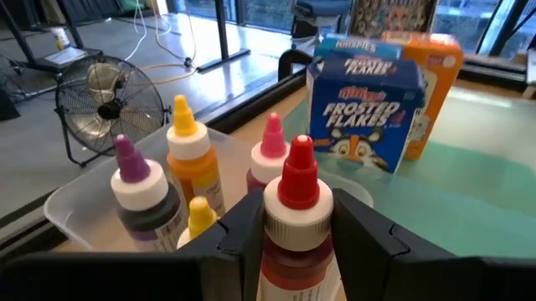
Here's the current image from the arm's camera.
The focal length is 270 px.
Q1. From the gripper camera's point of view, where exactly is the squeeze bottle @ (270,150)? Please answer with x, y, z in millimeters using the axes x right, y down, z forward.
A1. 0, -2, 157

